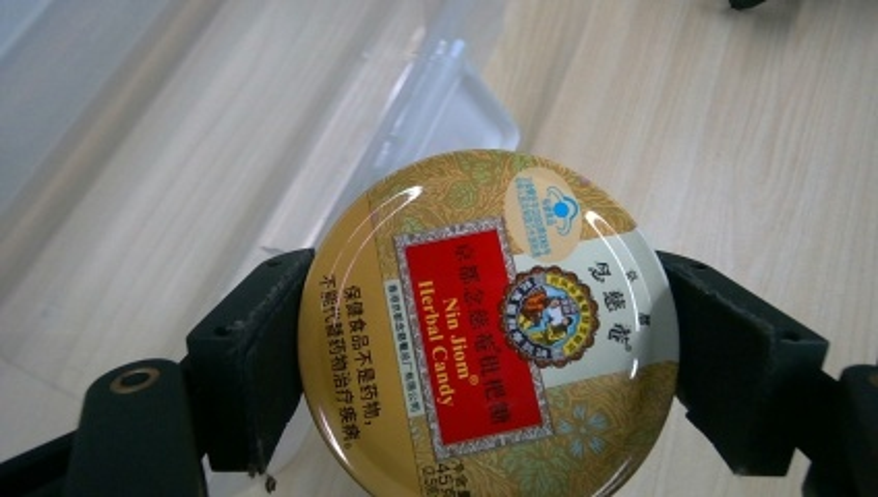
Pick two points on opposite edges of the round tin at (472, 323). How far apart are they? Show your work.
Physical size ~ 6.6 cm
Endpoints: (301, 323), (676, 323)
Apparent size = 676 - 301 = 375 px
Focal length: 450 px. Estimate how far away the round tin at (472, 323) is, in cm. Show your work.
Depth = focal length * physical size / apparent size = 450 * 6.6 / 375 = 7.9 cm
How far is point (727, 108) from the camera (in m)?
0.259
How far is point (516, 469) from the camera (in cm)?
7.5
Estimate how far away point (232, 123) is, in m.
0.262
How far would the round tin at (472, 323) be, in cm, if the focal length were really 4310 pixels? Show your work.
Depth = focal length * physical size / apparent size = 4310 * 6.6 / 375 = 75.9 cm
